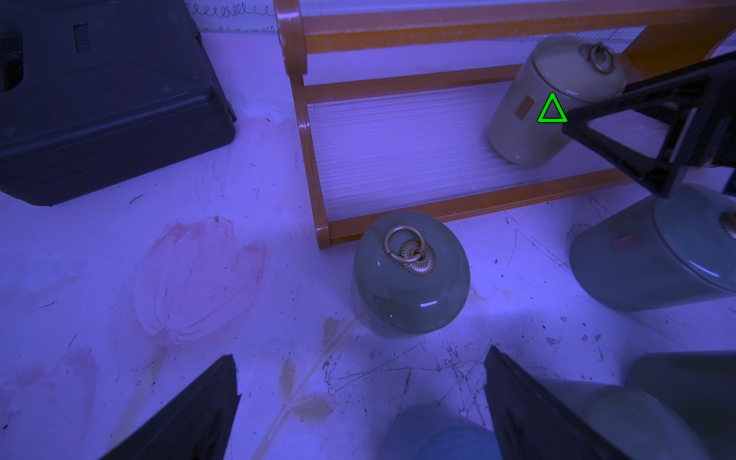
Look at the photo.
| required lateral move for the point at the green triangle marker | right |
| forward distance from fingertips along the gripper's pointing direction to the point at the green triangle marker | 18 centimetres |
